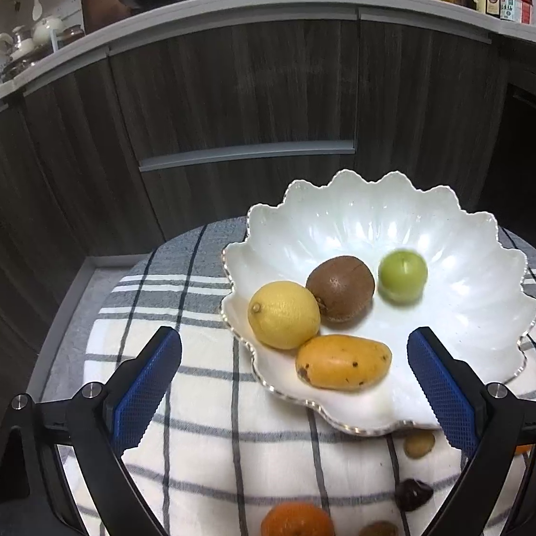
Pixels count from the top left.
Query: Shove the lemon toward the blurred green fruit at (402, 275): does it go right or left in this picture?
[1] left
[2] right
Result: 2
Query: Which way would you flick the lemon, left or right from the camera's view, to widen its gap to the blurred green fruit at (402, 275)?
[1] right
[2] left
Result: 2
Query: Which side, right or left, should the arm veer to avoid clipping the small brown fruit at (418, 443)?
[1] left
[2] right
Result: 1
